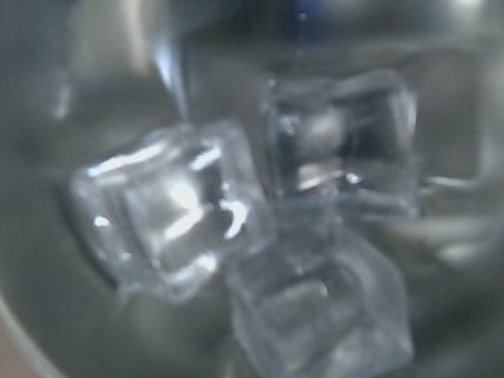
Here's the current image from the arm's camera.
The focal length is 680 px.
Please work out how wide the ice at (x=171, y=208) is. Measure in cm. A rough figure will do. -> Around 4 cm across.
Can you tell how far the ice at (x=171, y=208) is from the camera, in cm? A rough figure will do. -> Close to 14 cm.
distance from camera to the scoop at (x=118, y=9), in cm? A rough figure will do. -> Its depth is about 16 cm.
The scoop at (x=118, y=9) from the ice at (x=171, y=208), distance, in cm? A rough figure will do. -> Close to 5 cm.
